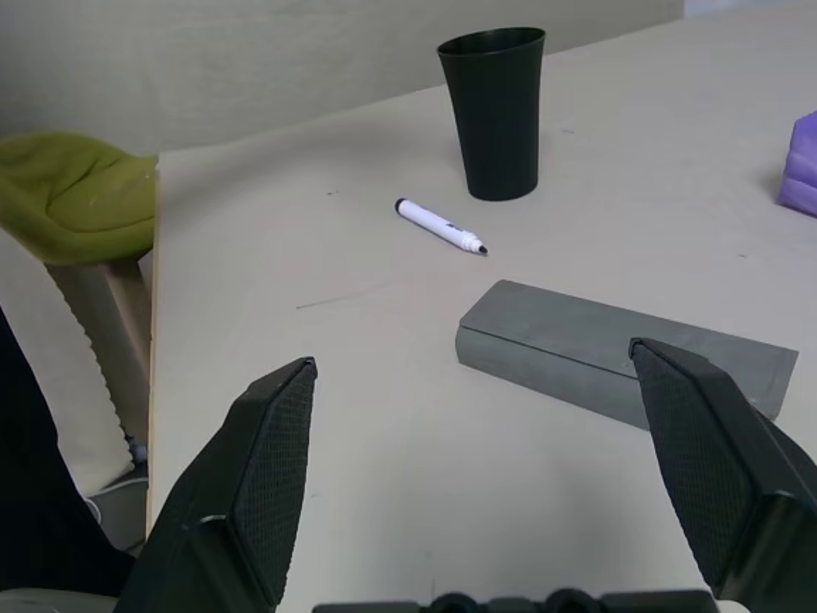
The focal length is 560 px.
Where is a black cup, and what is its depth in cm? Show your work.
Pixel: (492, 67)
Endpoints: (491, 30), (491, 199)
Size in pixels = 199 - 30 = 169 px
Physical size ≈ 13.1 cm
Depth = focal length × physical size / size in pixels = 560 × 13.1 / 169 = 43.4 cm
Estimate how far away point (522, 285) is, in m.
0.32
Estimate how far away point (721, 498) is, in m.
0.09
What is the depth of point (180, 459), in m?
0.30
